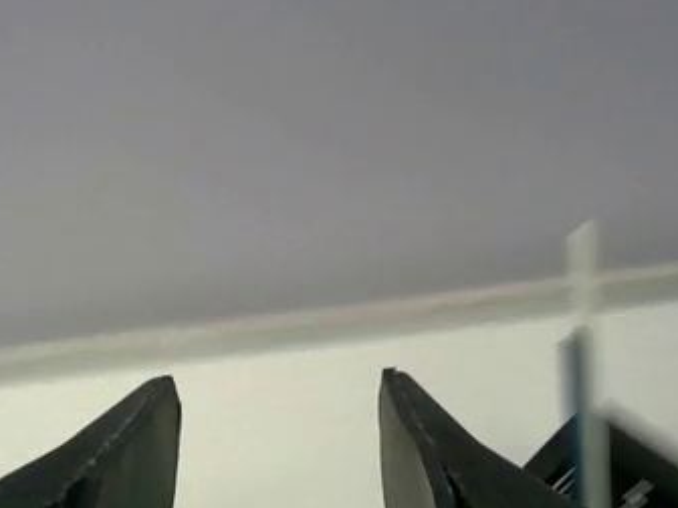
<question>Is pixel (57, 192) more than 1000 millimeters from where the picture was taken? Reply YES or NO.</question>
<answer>NO.</answer>
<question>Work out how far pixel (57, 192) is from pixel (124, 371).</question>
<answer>134 millimeters.</answer>
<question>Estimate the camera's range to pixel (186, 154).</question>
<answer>492 millimeters.</answer>
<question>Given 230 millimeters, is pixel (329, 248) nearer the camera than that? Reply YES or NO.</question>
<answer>NO.</answer>
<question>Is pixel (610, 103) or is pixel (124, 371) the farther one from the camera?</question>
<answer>Pixel (124, 371).</answer>
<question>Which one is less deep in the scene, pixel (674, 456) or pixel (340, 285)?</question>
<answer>Pixel (674, 456).</answer>
